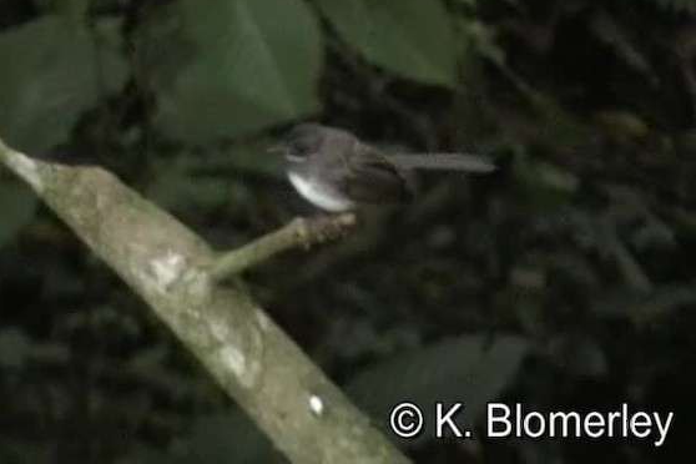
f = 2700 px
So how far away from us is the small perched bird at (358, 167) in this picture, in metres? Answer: It's 2.014 metres away.
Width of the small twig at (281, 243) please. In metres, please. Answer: It measures about 0.015 metres.
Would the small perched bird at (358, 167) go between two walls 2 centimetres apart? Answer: no
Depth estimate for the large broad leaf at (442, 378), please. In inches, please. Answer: I'd estimate 82.8 inches.
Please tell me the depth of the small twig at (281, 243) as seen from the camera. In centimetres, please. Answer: Close to 196.4 centimetres.
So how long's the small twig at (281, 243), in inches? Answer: Somewhere around 4.5 inches.
